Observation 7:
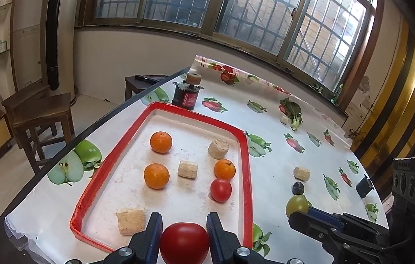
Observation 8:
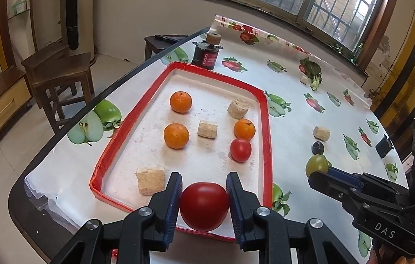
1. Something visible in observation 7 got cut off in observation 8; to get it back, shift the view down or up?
Up
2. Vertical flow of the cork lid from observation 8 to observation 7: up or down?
Down
